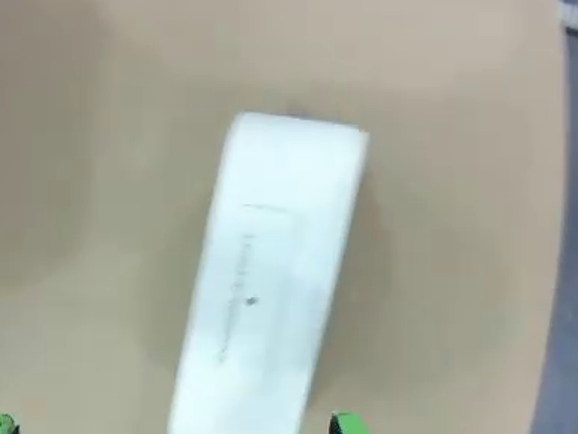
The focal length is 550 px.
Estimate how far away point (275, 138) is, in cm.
17.9
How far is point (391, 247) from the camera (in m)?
0.25
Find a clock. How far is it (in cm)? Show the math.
Pixel: (266, 292)
Opposite edges: (197, 274), (330, 305)
Apparent size = √((330 - 197)² + (305 - 274)²) = 137 px
Physical size ≈ 4.6 cm
Depth = focal length × physical size / apparent size = 550 × 4.6 / 137 = 18.5 cm
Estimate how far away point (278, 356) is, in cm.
18.6
